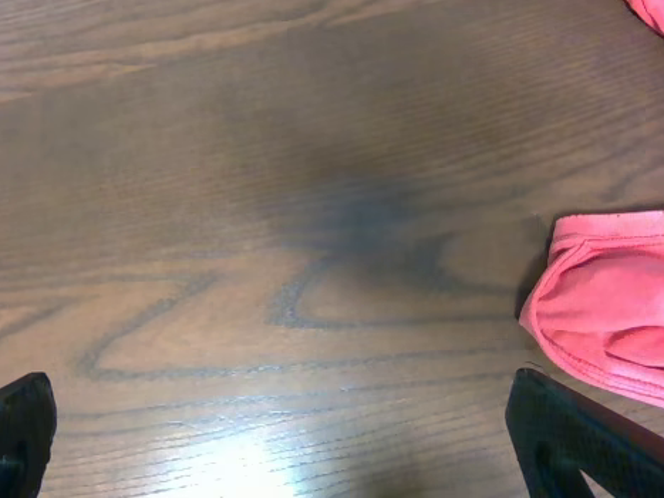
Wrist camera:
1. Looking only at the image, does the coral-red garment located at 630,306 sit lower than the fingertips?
No.
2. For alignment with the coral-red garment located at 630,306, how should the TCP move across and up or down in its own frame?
The in-plane displacement from the gripper axis to the coral-red garment located at 630,306 amounts to 19.3cm to the right and 6.7cm down.
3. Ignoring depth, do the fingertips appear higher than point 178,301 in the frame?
No.
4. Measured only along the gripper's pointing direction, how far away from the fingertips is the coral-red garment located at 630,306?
Measured along the approach axis, the fingertips are short of the coral-red garment located at 630,306 by 14.3cm.
